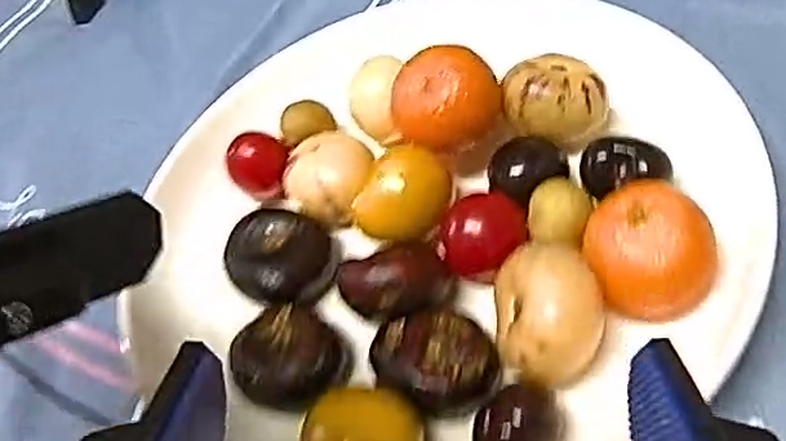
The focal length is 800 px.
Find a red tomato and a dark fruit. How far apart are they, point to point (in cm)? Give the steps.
Red tomato: pixel (488, 222), depth ~ 28.8 cm
Dark fruit: pixel (280, 257), depth ~ 30.0 cm
Gap in the image plane ~ 8.0 cm
Depth gap = 30.0 - 28.8 = 1.2 cm
Distance = sqrt(gap in the image plane**2 + depth gap**2) = sqrt(8.0**2 + 1.2**2) = 8.1 cm
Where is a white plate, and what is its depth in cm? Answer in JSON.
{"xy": [674, 99], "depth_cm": 31.3}
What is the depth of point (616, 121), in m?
0.331
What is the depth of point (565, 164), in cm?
30.7
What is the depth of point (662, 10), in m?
0.377
